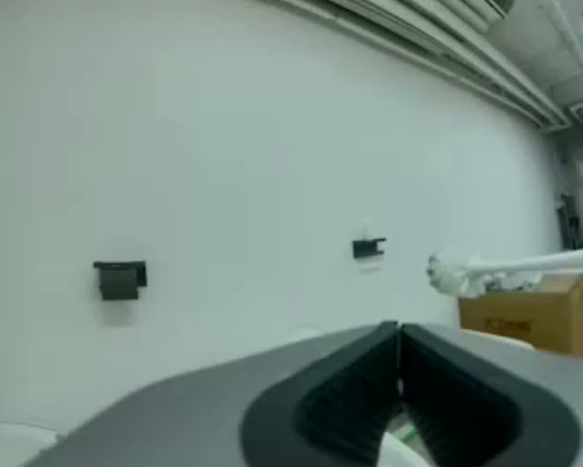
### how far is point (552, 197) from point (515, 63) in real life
Roughly 220.7 centimetres in a straight line.

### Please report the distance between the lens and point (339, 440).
Approximately 7.7 centimetres.

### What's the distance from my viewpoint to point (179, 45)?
Roughly 114.4 centimetres.

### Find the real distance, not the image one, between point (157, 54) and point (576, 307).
Straight line: 257.2 centimetres.

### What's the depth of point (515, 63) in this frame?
It's 198.2 centimetres away.

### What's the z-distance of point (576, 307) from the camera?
105.9 centimetres, roughly.

